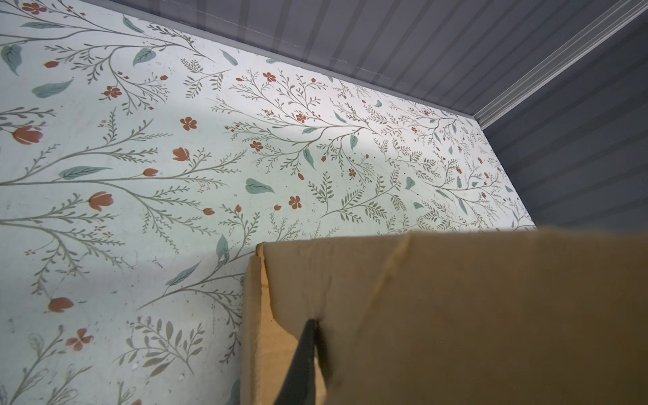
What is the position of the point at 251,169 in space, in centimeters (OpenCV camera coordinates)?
(-8.4, -3.6, 26.4)

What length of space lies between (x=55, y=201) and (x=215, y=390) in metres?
0.184

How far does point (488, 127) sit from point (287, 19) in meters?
0.663

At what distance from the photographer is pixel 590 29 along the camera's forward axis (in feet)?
1.650

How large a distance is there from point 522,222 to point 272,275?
596 mm

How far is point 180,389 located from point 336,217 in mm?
205

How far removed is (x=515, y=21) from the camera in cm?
45.3

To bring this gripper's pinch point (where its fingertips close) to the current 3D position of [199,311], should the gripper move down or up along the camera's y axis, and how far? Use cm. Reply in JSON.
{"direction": "down", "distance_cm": 3.3}

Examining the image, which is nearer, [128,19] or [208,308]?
[208,308]

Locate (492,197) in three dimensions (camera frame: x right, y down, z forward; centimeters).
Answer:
(37.2, -1.1, 50.3)

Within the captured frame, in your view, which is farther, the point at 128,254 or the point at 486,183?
the point at 486,183

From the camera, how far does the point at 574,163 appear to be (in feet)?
1.774

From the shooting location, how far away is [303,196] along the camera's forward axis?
0.921 ft

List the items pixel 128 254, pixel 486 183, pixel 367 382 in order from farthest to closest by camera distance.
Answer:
pixel 486 183 > pixel 128 254 > pixel 367 382

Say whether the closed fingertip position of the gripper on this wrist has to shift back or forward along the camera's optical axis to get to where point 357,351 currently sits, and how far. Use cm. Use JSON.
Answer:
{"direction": "back", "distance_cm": 2.1}

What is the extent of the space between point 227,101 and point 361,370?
30.5 cm

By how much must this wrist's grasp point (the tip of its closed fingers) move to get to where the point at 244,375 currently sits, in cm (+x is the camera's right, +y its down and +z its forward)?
(-5.7, 6.5, 6.9)

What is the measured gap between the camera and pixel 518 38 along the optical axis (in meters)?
0.492

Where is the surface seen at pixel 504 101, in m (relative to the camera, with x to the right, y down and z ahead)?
(0.515, -0.269, 0.650)

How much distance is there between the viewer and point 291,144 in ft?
1.003

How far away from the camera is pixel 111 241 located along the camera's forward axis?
18.1cm

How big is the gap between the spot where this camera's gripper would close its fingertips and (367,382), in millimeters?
29

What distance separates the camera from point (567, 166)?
55.1 centimetres

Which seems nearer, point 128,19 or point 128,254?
point 128,254

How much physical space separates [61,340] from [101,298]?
0.027 m

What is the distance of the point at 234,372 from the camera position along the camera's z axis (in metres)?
0.182

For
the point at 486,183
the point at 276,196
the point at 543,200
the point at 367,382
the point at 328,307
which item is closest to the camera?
the point at 367,382
